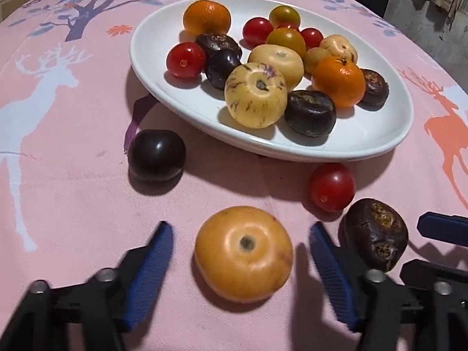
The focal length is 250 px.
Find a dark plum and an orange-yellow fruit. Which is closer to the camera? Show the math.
Dark plum: pixel (156, 156), depth ≈ 12.3 cm
Orange-yellow fruit: pixel (243, 265), depth ≈ 9.1 cm
Compare the depths: 9.1 < 12.3
Closer: orange-yellow fruit
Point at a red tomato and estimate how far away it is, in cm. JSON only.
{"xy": [331, 187], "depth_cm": 13.1}
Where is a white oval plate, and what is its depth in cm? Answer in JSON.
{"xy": [379, 144], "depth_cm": 14.3}
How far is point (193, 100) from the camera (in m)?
0.173
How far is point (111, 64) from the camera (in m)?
0.203
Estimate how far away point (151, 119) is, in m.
0.169
